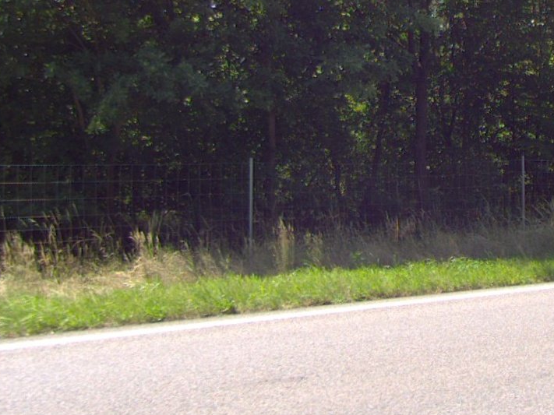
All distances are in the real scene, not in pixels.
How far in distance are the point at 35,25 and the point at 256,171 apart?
4900mm

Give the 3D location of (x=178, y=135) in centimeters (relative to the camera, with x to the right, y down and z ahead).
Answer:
(-178, -131, 1451)

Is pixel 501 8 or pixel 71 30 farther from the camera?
pixel 501 8

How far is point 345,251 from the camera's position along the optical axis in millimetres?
9755

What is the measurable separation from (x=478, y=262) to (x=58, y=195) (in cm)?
676

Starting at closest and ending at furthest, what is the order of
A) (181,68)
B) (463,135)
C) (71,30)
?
(181,68), (71,30), (463,135)

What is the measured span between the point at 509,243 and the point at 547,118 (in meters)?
10.3

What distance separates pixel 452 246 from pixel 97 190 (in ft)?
22.9

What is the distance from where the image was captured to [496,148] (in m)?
22.3

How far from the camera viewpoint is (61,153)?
1300 centimetres

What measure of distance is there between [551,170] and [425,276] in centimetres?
1620

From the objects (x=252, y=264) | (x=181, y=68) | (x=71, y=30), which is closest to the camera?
(x=252, y=264)

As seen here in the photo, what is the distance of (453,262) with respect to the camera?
28.6 feet

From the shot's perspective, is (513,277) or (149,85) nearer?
(513,277)

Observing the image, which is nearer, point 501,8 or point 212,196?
point 212,196

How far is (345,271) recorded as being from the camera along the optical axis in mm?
8360

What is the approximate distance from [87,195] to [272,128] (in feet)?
14.2

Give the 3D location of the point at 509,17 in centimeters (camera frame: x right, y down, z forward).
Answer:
(668, -521, 2102)

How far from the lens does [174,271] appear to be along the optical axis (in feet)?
29.3

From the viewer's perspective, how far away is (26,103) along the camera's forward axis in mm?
14054

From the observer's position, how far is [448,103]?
72.6 ft

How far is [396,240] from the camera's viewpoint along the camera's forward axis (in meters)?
10.3

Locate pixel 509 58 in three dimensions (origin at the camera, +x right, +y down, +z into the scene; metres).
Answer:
(7.20, -4.41, 22.81)
